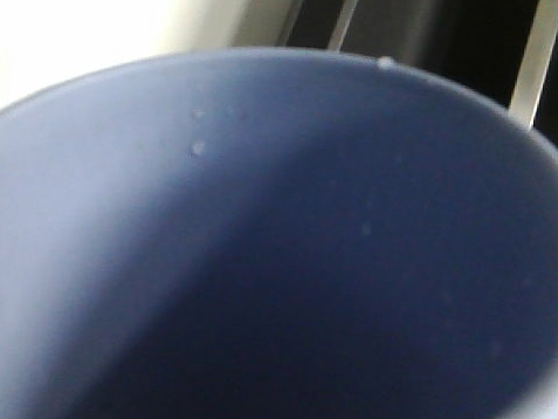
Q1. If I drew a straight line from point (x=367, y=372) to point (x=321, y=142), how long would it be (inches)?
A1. 2 in.

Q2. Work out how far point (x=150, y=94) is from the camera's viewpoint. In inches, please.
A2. 5 in.

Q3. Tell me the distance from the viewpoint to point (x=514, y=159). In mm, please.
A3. 91 mm.

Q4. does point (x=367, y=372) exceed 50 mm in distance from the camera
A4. Yep.

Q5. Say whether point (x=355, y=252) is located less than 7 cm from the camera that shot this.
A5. Nope.

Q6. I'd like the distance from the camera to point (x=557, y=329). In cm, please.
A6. 7 cm.

